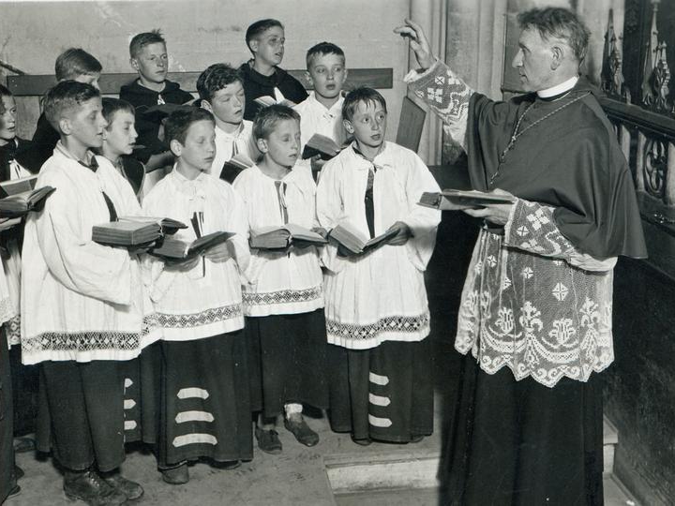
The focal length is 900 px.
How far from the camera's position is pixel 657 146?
216 inches

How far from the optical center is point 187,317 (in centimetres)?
464

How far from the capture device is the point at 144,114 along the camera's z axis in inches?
235

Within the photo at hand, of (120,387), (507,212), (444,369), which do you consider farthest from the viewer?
(444,369)

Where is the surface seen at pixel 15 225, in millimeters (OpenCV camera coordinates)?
(-1760, -151, 4851)

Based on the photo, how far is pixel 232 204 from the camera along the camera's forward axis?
484 cm

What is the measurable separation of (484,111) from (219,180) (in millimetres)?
1467

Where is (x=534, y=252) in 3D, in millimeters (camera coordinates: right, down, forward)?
(839, -2, 3885)

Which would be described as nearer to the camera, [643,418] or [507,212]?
[507,212]

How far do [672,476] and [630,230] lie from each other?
1657 millimetres

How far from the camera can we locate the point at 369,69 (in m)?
8.71

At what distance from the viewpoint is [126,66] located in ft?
27.9

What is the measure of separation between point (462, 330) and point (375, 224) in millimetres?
1064

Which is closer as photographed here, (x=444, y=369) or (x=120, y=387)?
(x=120, y=387)

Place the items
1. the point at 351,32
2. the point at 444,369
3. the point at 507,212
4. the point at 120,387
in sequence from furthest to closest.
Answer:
the point at 351,32
the point at 444,369
the point at 120,387
the point at 507,212

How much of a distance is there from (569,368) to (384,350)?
1.46m

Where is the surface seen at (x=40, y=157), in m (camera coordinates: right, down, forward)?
(-1.69, -0.54, 5.06)

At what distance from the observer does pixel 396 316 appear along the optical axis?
5119 millimetres

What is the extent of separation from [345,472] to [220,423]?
0.83 meters

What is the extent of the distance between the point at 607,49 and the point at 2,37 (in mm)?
5405

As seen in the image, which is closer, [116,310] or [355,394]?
[116,310]

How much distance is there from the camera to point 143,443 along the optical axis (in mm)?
5252

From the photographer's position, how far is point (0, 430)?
4444mm
